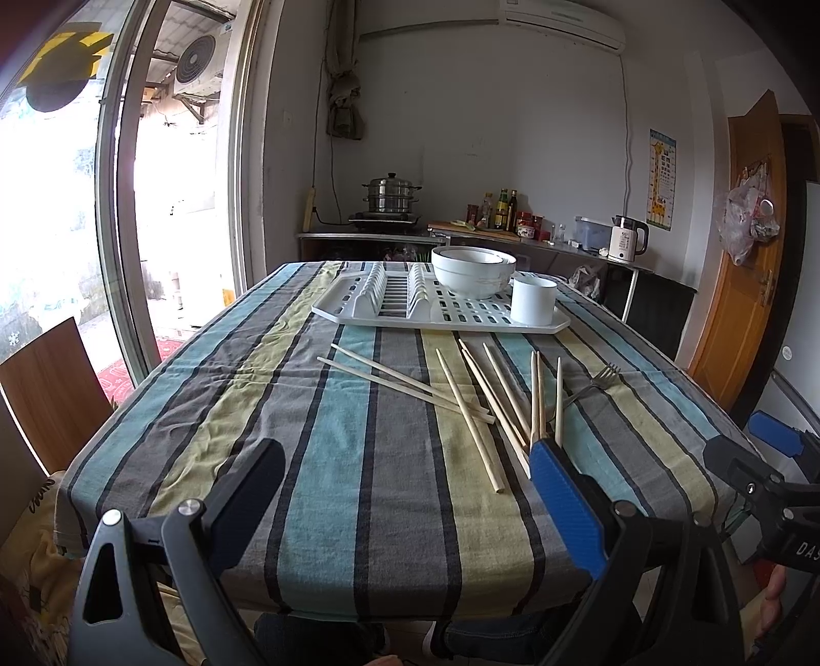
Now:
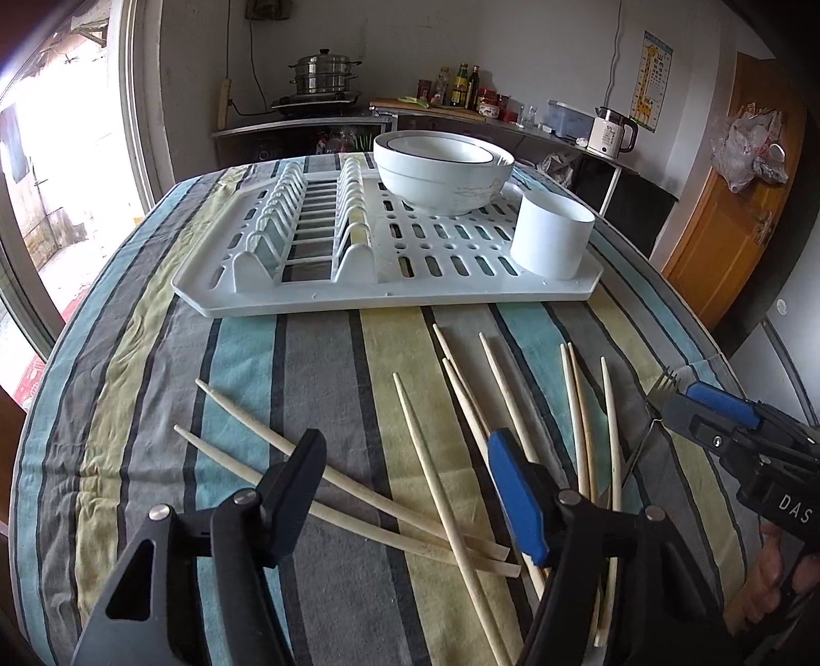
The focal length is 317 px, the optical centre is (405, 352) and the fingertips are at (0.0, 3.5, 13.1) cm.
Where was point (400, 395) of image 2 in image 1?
[439, 355]
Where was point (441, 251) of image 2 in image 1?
[468, 313]
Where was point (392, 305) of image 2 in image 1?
[438, 328]
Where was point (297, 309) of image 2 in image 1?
[388, 325]
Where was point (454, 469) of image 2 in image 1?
[464, 384]
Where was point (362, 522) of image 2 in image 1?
[415, 391]
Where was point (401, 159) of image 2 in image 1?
[446, 261]
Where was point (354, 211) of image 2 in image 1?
[419, 293]
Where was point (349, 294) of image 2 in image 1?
[416, 322]
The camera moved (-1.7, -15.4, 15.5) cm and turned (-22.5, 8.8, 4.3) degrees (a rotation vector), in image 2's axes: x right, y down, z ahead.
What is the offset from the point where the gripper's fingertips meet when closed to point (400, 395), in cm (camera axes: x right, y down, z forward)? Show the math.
Same point in image 1: (439, 355)
Lens distortion: small
Corrected for the turn = (439, 355) rotated by (22.5, -8.8, -4.3) degrees = (385, 223)
Parallax in y = 223 - 395 = -172 px
Pixels from centre = 223 - 352 = -129 px
Depth = (focal length * move down - pixels from centre * move ahead) / parallax = (317 * (-15.4) - (-129) * 15.5) / (-172) = (-4881.8 - (-1999.5)) / (-172) = -2882.3 / (-172) = 16.8 cm
Right of the camera = (x - centre x) * depth / focal length = (400 - 405) * 16.8 / 317 = -0.3 cm
Down from the camera = (y - centre y) * depth / focal length = (395 - 352) * 16.8 / 317 = 2.3 cm
Offset = (right, down, depth) - fingertips = (-0.3, 2.3, 16.8) - (0.0, 3.5, 13.1) = (-0.3, -1.2, 3.7) cm
Between the fingers? no
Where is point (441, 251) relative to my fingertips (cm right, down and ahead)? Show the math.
Same point in image 1: (468, 313)
Lens distortion: small
Corrected for the turn = (468, 313) rotated by (22.5, -8.8, -4.3) degrees = (415, 171)
Parallax in y = 171 - 251 = -80 px
Pixels from centre = 171 - 352 = -181 px
Depth = (focal length * move down - pixels from centre * move ahead) / parallax = (317 * (-15.4) - (-181) * 15.5) / (-80) = (-4881.8 - (-2805.5)) / (-80) = -2076.3 / (-80) = 26.0 cm
Right of the camera ≈ 3.1 cm
Down from the camera ≈ -8.6 cm
Offset = (right, down, depth) - fingertips = (3.1, -8.6, 26.0) - (0.0, 3.5, 13.1) = (3.1, -12.1, 12.9) cm
Between the fingers? no
